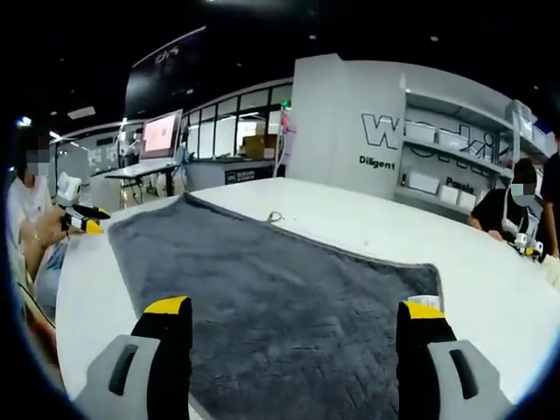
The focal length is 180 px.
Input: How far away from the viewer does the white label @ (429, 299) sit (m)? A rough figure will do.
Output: 0.19
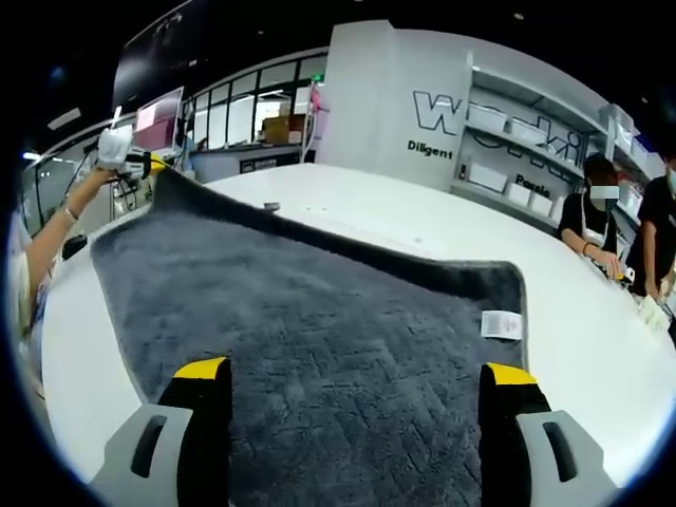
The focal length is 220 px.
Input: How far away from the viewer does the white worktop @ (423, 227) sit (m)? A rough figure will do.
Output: 0.44
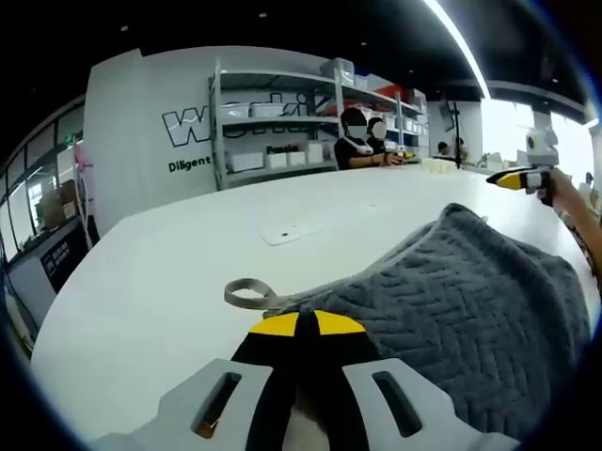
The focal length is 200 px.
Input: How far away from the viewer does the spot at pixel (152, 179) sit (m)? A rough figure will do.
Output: 1.77
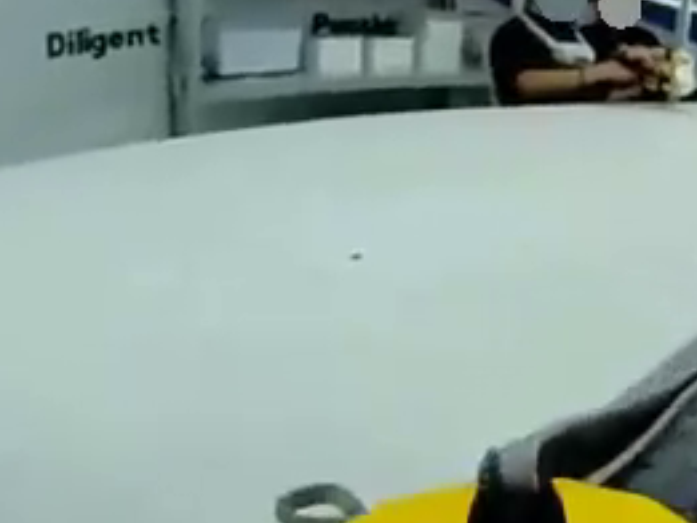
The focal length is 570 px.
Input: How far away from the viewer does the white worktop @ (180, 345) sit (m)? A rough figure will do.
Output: 0.34
